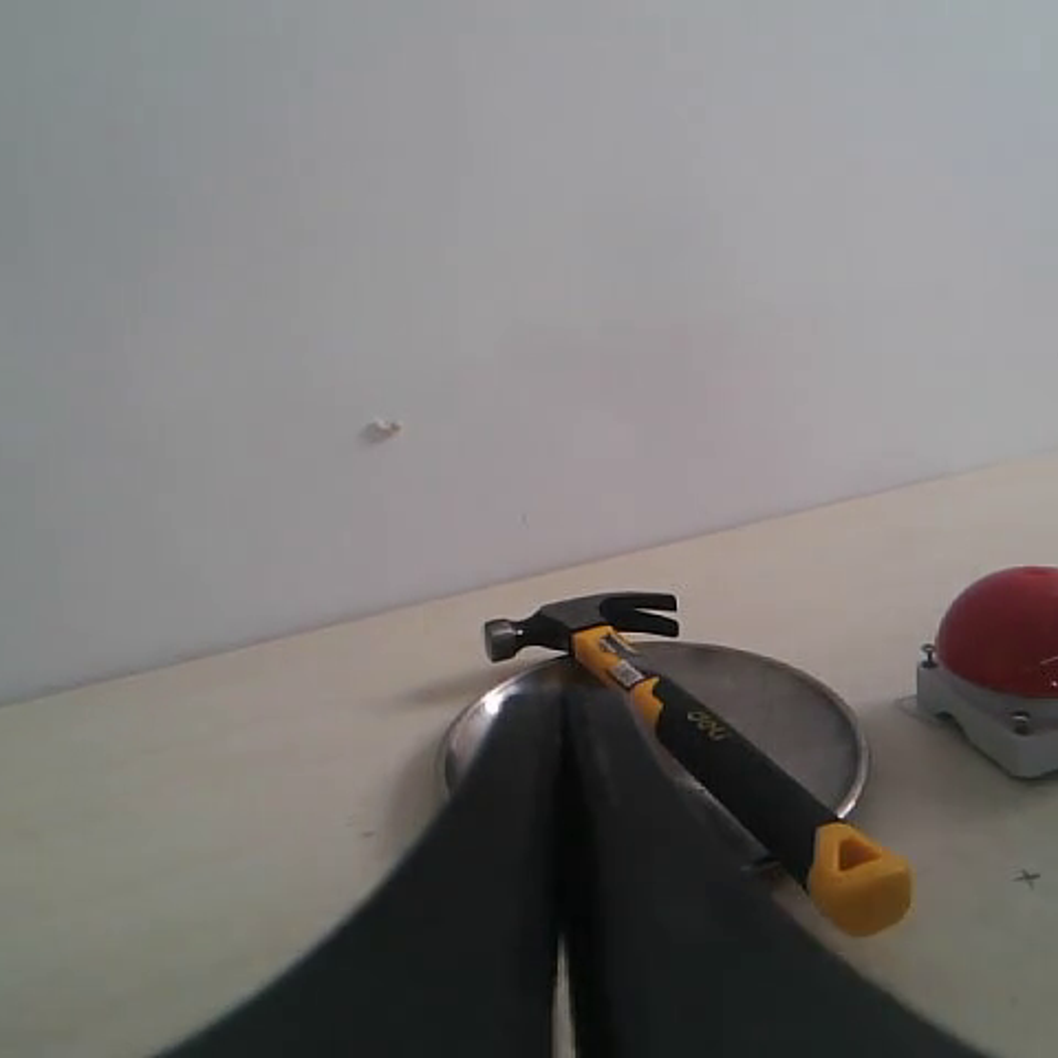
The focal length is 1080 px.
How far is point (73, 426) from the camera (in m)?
0.623
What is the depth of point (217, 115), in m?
0.601
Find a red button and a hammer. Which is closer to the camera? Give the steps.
Red button: pixel (1032, 629), depth: about 48.7 cm
Hammer: pixel (851, 876), depth: about 31.7 cm
Depths: 31.7 < 48.7
Closer to the camera: hammer
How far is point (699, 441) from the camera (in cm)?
77.0
